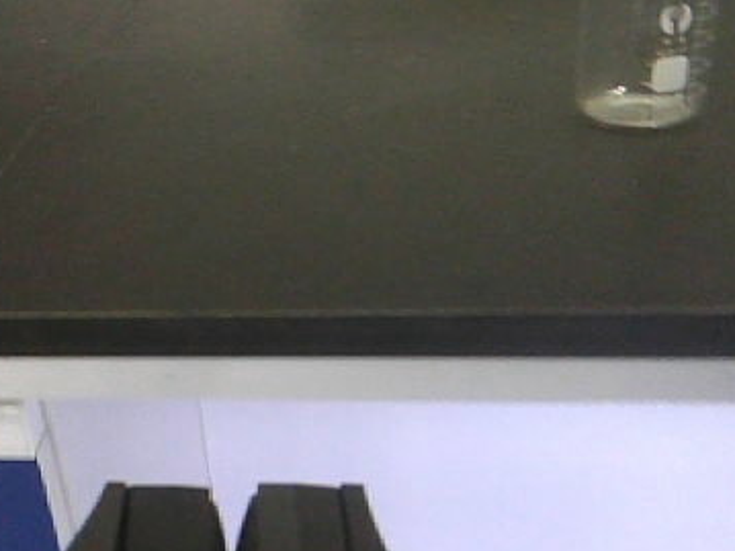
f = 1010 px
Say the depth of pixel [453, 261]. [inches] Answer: 18.3 in
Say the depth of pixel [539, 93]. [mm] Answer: 635 mm
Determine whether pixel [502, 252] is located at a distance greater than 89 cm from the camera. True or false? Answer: false
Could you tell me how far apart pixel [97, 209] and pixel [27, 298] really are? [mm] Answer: 89 mm
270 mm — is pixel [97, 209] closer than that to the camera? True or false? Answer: false
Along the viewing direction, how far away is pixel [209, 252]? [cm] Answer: 48.4 cm
